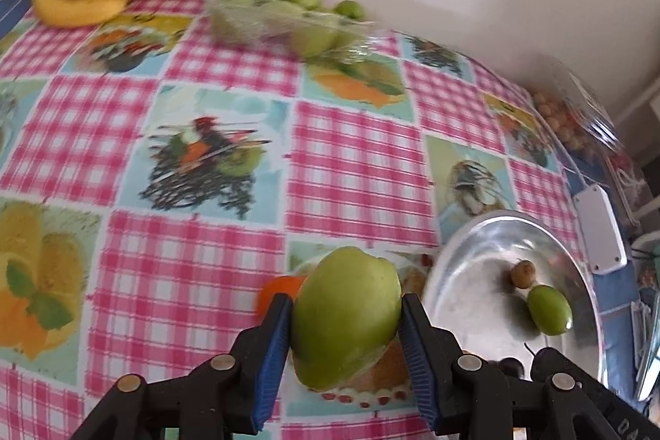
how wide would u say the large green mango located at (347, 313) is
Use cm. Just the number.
3.7
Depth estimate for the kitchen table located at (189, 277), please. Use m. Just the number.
0.182
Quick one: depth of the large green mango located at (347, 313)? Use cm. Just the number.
10.2
